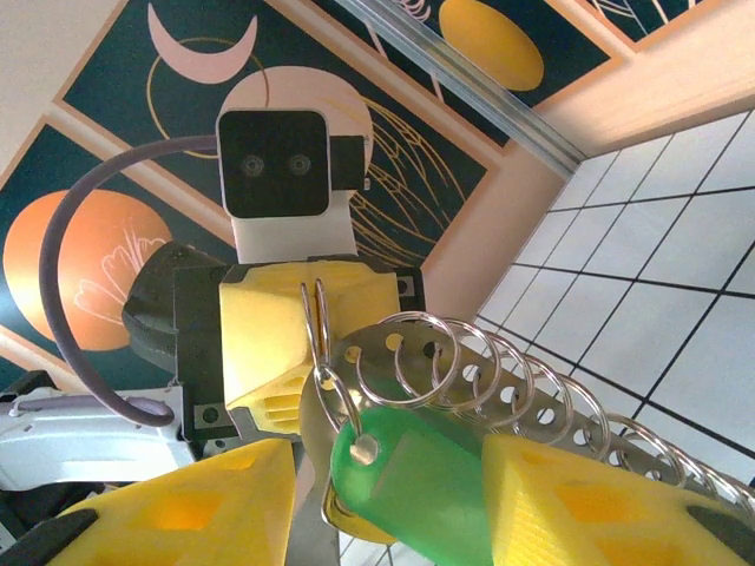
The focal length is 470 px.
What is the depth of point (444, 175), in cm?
78.3
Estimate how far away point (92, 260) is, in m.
0.735
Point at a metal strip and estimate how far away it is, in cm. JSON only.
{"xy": [407, 34], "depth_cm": 72.9}
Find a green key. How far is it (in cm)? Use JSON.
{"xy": [402, 476], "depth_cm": 9.4}
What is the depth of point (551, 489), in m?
0.068
